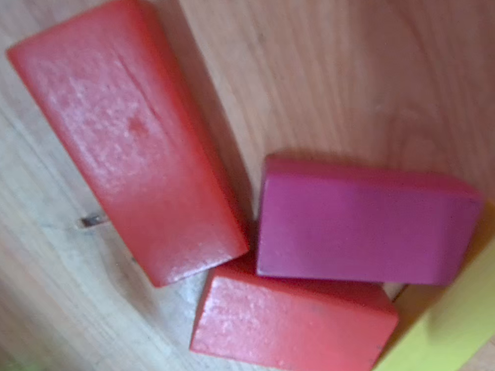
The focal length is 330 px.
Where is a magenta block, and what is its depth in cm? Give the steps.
Location: (359, 221)
Opposite edges: (260, 213), (471, 238)
Size in the image = √((471 - 260)² + (238 - 213)²) = 212 px
True size ≈ 6.2 cm
Depth = focal length · true size / size in the image = 330 · 6.2 / 212 = 9.7 cm
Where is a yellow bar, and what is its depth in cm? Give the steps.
Location: (452, 334)
Opposite edges: (401, 291), (471, 358)
Size in the image = √((471 - 401)² + (358 - 291)²) = 97 px
True size ≈ 3.3 cm
Depth = focal length · true size / size in the image = 330 · 3.3 / 97 = 11.2 cm
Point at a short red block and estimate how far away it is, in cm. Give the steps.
Location: (292, 334)
Opposite edges: (200, 299), (388, 341)
Size in the image = √((388 - 200)² + (341 - 299)²) = 193 px
True size ≈ 6.2 cm
Depth = focal length · true size / size in the image = 330 · 6.2 / 193 = 10.6 cm
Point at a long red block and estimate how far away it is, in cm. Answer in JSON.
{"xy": [129, 139], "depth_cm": 7.6}
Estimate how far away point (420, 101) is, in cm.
9.2
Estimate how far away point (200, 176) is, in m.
0.08
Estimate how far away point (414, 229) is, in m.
0.09
